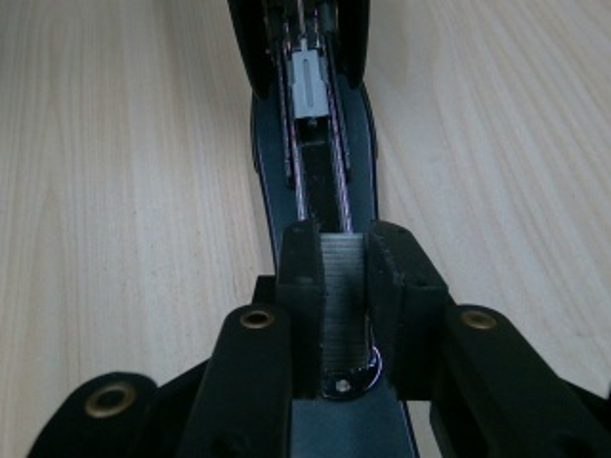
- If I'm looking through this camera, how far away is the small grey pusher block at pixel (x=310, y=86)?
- 0.146m
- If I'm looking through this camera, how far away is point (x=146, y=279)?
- 0.173m
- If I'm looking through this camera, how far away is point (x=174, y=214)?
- 0.182m
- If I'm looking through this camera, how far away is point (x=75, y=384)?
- 0.161m
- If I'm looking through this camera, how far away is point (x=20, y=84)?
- 0.212m
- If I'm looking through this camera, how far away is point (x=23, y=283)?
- 0.176m
